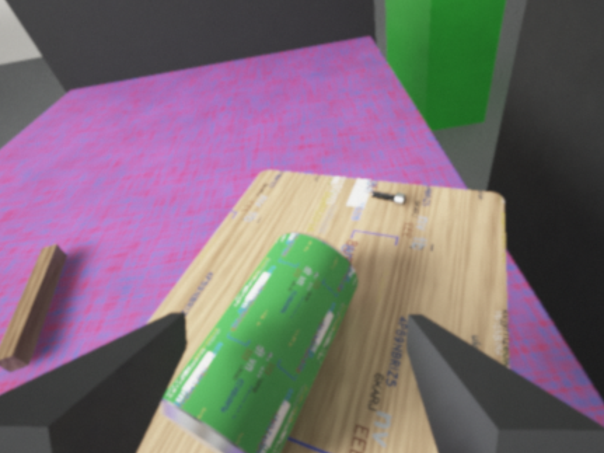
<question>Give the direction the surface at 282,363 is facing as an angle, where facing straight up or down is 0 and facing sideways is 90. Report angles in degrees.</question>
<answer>46 deg</answer>
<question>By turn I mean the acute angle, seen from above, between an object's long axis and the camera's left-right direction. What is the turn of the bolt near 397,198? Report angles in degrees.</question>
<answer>29 deg</answer>
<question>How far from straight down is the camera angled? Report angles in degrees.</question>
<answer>46 deg</answer>
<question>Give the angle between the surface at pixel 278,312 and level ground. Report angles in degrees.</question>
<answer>19 deg</answer>
